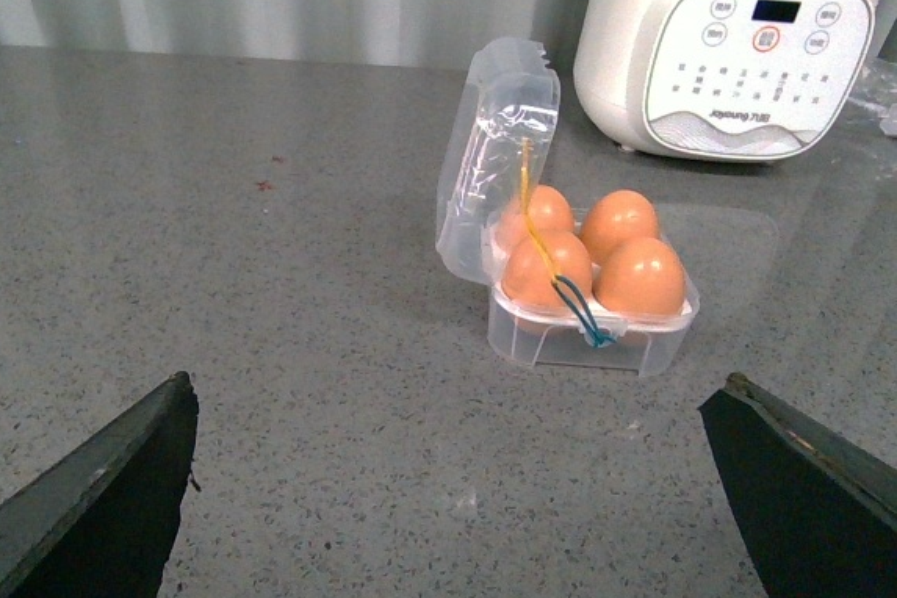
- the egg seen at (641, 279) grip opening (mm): 39
